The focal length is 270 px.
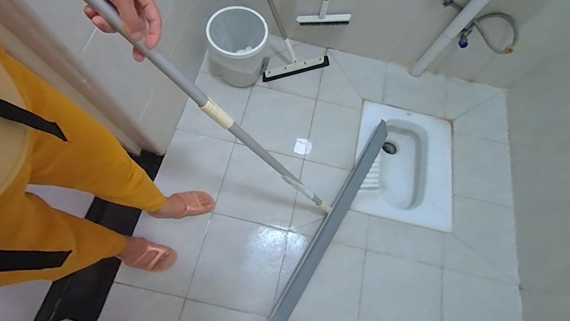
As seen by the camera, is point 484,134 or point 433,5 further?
point 484,134

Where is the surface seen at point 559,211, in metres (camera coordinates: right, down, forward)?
(0.993, 0.186, 0.992)

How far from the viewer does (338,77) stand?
49.94 inches

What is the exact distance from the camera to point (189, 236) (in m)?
1.01

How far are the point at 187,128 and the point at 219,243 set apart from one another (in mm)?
481

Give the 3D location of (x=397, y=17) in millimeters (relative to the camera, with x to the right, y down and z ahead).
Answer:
(453, -574, 1104)

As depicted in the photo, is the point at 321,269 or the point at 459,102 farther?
the point at 459,102

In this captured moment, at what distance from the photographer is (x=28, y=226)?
530 millimetres

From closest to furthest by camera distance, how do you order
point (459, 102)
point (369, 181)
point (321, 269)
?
1. point (321, 269)
2. point (369, 181)
3. point (459, 102)

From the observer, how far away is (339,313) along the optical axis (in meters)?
0.95

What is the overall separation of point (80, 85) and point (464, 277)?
1.35 metres

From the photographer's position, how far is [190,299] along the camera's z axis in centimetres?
93.6

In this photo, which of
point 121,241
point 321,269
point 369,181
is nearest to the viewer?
point 121,241

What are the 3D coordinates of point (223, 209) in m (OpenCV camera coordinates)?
(-0.234, 0.186, 1.049)

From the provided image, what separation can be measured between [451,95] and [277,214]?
95.9 cm

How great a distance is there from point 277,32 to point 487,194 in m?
1.15

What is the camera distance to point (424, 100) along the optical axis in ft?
4.08

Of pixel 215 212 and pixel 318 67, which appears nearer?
pixel 215 212

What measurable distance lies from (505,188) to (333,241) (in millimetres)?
746

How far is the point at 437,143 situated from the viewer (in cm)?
119.2

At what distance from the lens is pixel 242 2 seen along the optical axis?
3.670ft

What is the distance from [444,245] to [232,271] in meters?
0.81

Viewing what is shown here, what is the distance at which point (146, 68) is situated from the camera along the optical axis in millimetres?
814
